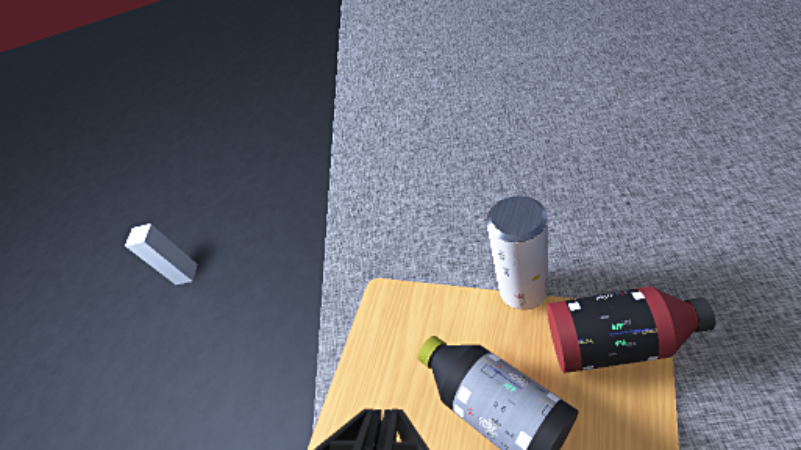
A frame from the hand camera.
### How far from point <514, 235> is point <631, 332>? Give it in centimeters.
Approximately 13.1cm.

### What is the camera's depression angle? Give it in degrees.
Approximately 48°.

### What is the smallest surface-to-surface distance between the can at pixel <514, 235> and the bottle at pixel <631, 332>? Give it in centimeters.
Approximately 1.9cm.

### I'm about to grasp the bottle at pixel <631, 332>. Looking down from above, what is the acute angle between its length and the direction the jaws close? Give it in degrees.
Approximately 4°.

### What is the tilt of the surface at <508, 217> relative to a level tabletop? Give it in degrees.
Approximately 0°.

